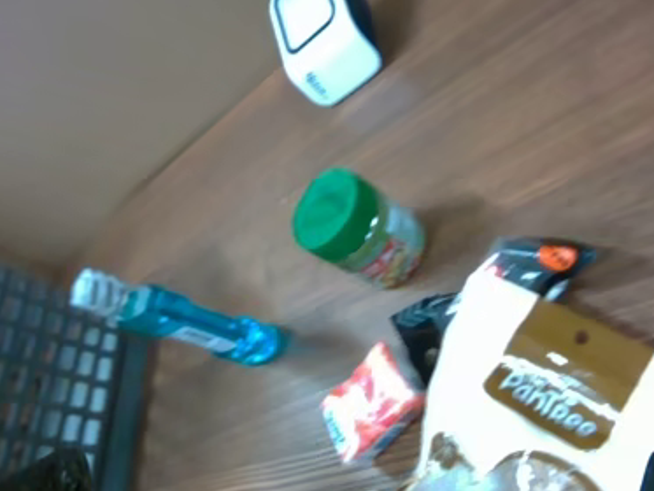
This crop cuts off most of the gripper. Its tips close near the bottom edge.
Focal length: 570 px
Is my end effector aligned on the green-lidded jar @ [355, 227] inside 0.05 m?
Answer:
no
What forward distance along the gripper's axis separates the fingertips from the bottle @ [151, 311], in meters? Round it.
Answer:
0.31 m
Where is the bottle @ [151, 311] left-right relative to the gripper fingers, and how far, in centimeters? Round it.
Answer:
left: 17 cm
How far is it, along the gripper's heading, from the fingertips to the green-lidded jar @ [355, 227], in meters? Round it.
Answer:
0.29 m
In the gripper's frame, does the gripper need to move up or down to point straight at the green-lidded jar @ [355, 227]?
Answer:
down
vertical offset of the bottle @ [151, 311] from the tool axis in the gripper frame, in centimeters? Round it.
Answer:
down: 14 cm
